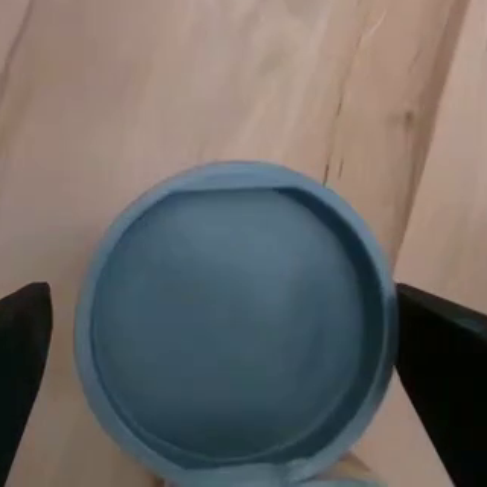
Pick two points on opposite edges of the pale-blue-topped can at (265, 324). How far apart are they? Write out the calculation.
Physical size ~ 6.4 cm
Edge pixels: (76, 324), (397, 324)
Apparent size = 397 - 76 = 321 px
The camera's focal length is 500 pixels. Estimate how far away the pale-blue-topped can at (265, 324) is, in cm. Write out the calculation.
Depth = focal length * physical size / apparent size = 500 * 6.4 / 321 = 10.0 cm
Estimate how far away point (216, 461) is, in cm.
9.7
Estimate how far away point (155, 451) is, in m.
0.093
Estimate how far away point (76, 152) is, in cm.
15.2
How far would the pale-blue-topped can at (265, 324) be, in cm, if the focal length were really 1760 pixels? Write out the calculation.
Depth = focal length * physical size / apparent size = 1760 * 6.4 / 321 = 35.1 cm
